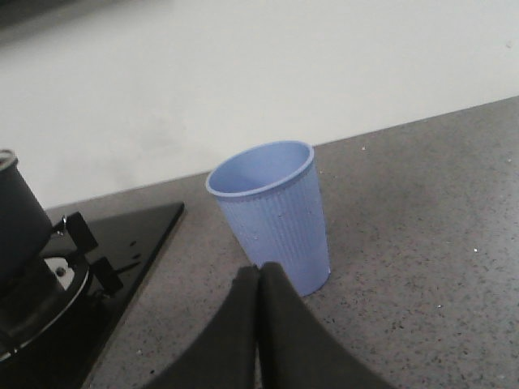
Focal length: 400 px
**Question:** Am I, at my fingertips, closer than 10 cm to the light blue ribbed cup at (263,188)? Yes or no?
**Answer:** No.

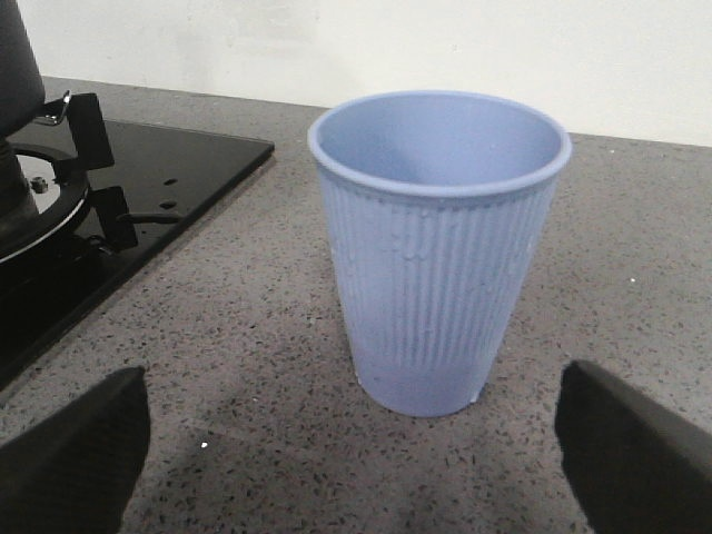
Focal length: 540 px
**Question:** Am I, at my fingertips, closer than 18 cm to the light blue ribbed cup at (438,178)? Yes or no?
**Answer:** Yes.

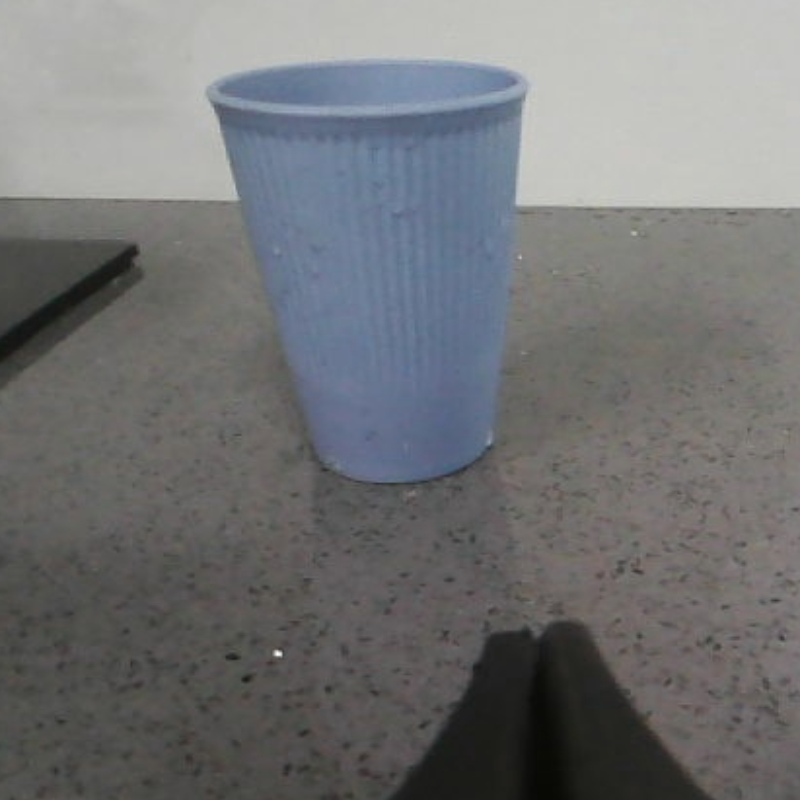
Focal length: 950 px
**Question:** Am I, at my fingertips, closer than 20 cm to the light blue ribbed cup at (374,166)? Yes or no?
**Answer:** Yes.

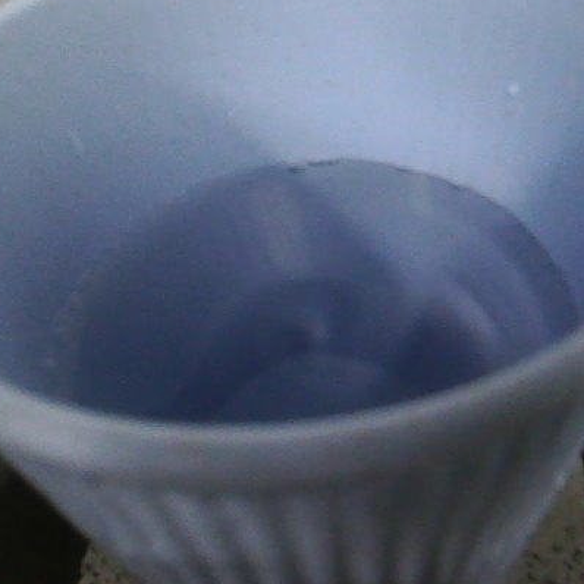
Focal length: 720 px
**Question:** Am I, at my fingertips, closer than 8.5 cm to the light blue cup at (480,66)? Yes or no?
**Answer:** Yes.

